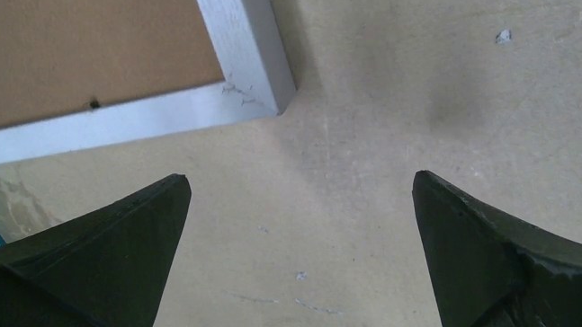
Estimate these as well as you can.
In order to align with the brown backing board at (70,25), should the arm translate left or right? left
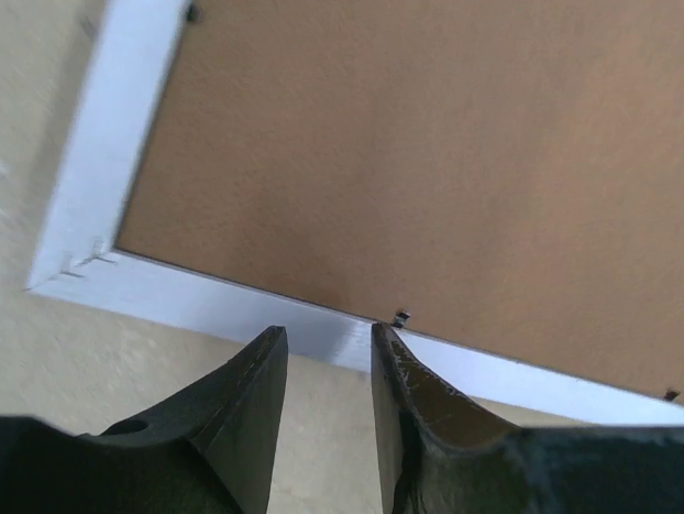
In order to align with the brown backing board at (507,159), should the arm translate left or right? right
